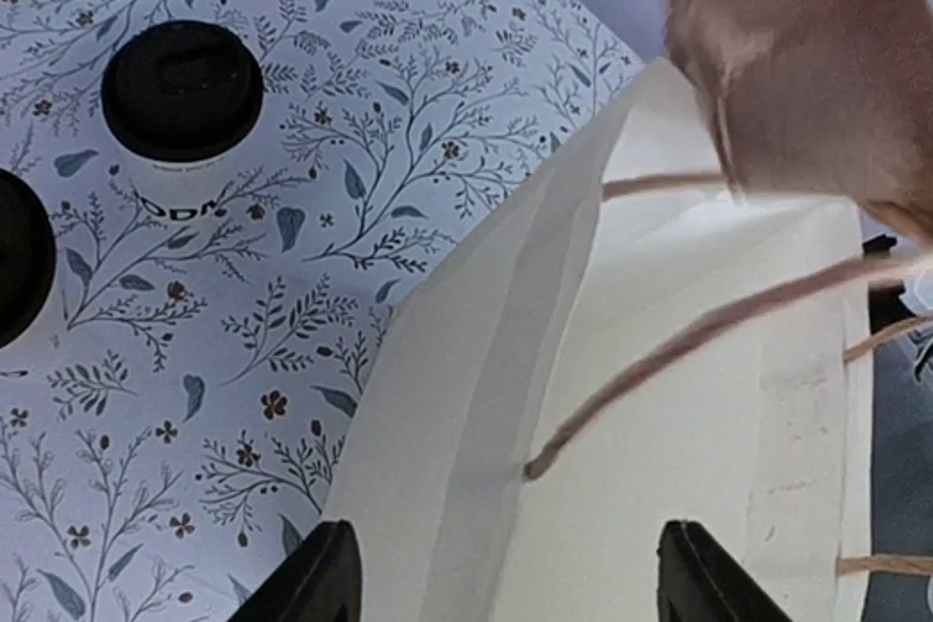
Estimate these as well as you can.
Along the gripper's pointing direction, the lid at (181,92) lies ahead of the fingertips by 21.0cm.
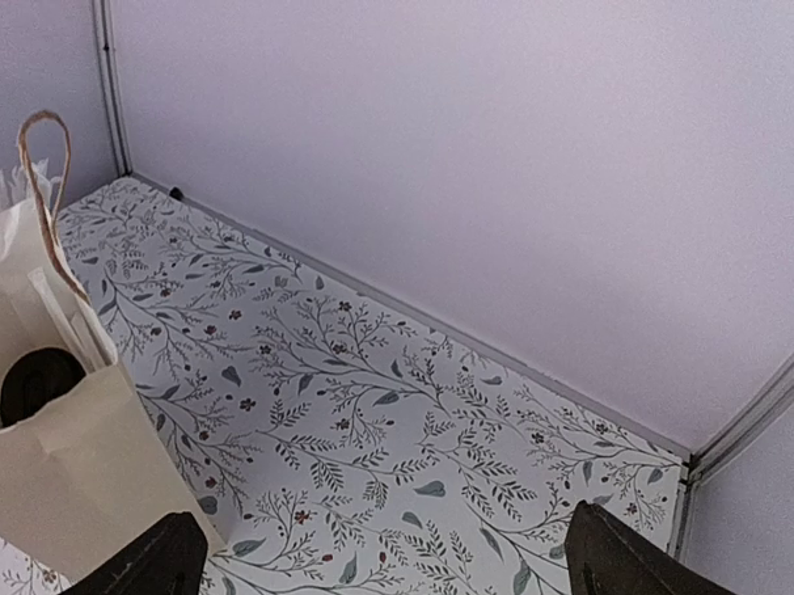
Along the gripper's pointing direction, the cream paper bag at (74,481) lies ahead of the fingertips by 6.6cm.
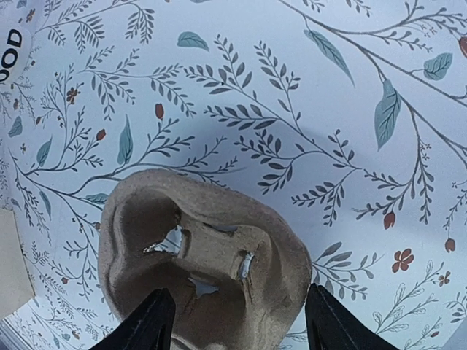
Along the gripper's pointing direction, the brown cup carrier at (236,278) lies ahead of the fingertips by 4.2cm.
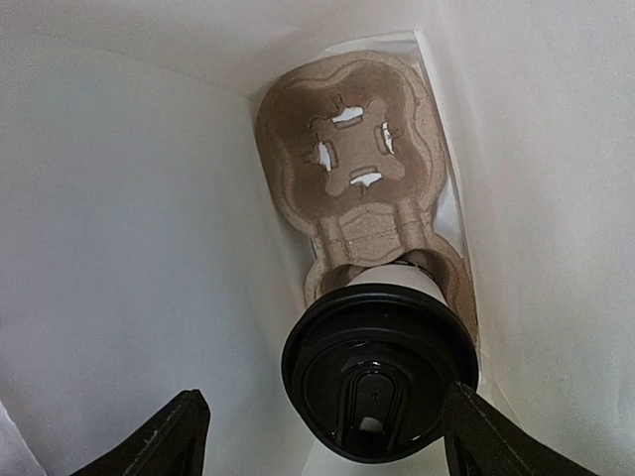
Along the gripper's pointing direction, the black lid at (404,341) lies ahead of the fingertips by 4.1cm.
